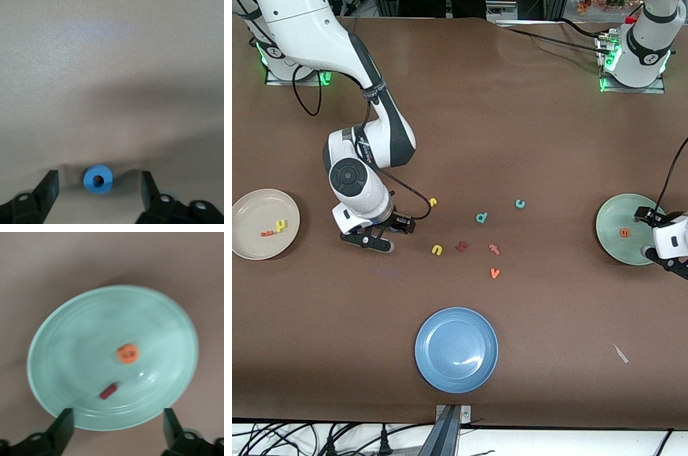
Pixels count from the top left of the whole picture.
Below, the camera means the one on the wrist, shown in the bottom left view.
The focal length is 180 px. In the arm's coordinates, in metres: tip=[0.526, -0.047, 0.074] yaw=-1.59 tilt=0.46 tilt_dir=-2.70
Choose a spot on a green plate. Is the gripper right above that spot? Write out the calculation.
Green plate: at (73, 349)
Going straight down, the gripper lands at: (108, 367)
Error right in the picture ≈ -0.040 m
Error up in the picture ≈ 0.031 m
Picture right, in the arm's axes = (cos(yaw), sin(yaw)) = (cos(-1.59), sin(-1.59)) = (-0.019, -1.000)
Picture up, in the arm's axes = (-sin(yaw), cos(yaw)) = (1.000, -0.019)
Move = error right × picture right + error up × picture up = -0.040 × (-0.019, -1.000) + 0.031 × (1.000, -0.019) = (0.032, 0.039) m
New position = tip + move = (0.526, -0.047) + (0.032, 0.039) = (0.558, -0.008) m
Distance to move = √(0.032² + 0.039²) = 0.050 m
Lined up (within 0.02 m)? 0.050 ≥ 0.02, so no
